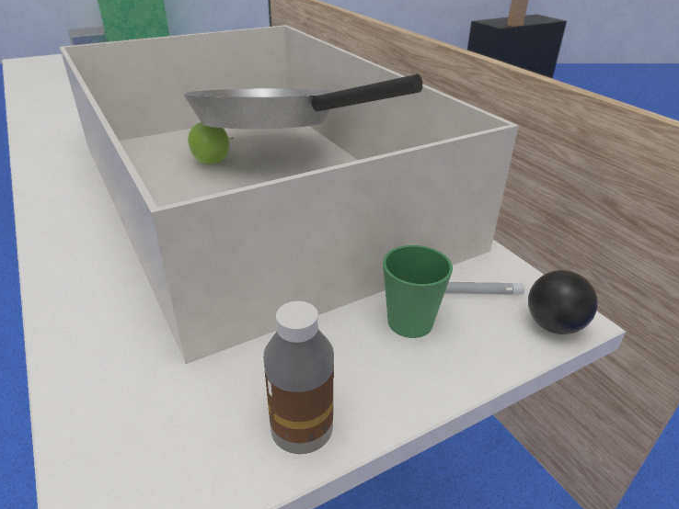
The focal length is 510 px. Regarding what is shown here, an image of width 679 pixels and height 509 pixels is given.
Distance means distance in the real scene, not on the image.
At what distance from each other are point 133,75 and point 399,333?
68.0 cm

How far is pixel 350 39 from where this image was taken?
129.8 cm

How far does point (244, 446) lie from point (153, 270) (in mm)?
203

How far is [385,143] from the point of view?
0.80m

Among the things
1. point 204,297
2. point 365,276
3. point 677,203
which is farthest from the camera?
point 677,203

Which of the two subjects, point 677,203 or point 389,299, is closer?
point 389,299

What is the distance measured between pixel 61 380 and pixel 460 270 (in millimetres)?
447

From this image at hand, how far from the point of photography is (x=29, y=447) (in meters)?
1.10

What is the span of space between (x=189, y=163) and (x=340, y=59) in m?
0.31

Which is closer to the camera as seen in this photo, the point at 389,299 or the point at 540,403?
the point at 389,299

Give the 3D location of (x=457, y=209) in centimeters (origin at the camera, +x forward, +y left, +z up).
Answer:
(58.8, -13.6, 5.2)

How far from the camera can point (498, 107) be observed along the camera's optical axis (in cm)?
92.3

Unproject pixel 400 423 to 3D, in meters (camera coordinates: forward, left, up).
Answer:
(0.445, -0.053, -0.147)

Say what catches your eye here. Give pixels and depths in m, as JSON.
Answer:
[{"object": "marker", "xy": [485, 288], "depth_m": 0.584}, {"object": "cup", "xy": [412, 299], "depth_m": 0.492}, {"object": "ball", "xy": [562, 302], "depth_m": 0.500}, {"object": "pan", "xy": [288, 107], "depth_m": 0.716}]

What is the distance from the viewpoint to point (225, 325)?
49.8 cm

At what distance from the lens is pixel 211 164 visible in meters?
0.86

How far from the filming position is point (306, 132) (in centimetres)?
98.3

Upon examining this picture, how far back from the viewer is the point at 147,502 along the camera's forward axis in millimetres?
384
